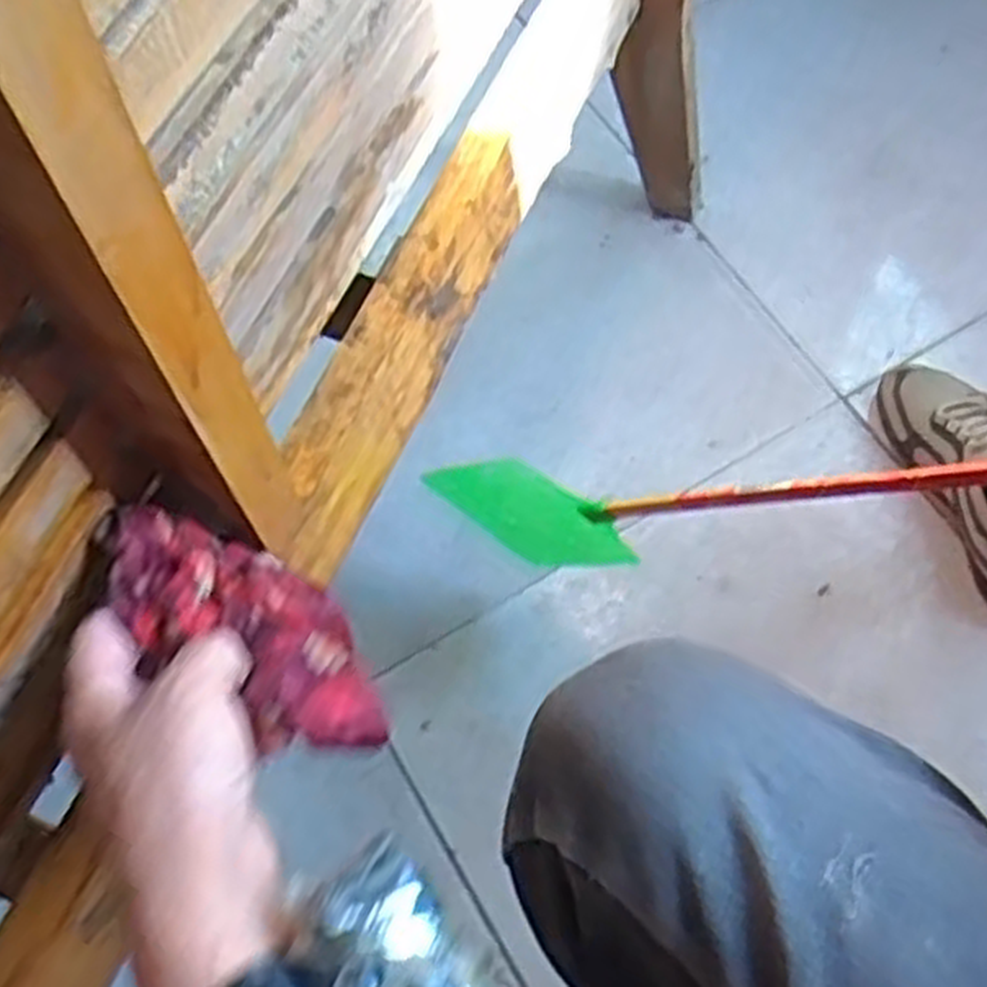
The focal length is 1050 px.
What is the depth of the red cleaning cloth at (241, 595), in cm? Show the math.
Endpoints: (96, 538), (388, 734)
Actual size ≈ 15.1 cm
Size in the image = √((388 - 96)² + (734 - 538)²) = 352 px
Depth = focal length × actual size / size in the image = 1050 × 15.1 / 352 = 45.0 cm
